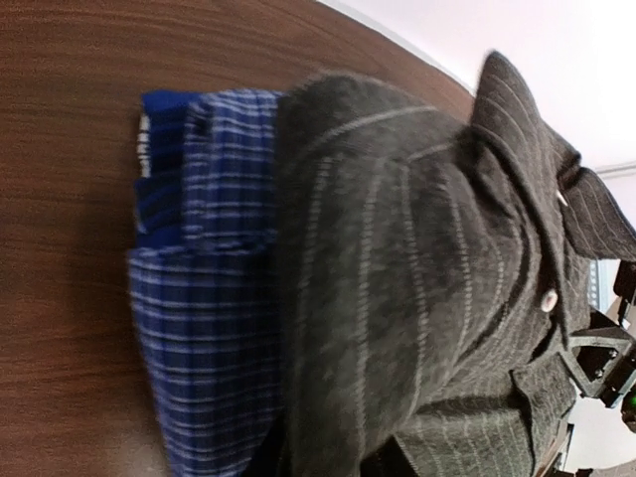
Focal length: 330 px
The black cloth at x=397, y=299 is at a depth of 73 mm.
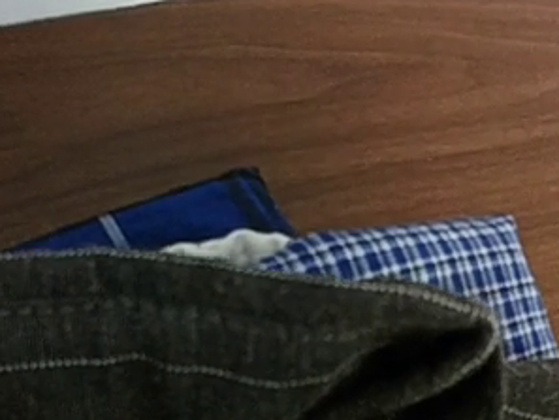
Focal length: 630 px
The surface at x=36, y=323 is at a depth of 73 mm.
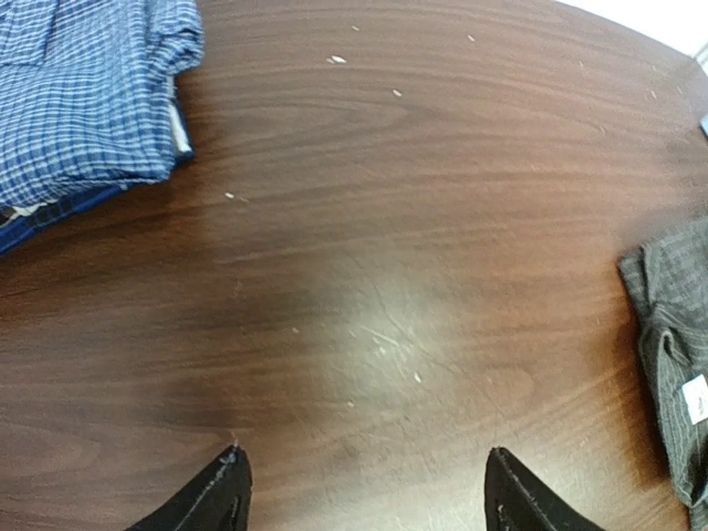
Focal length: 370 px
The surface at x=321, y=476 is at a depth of 177 mm.
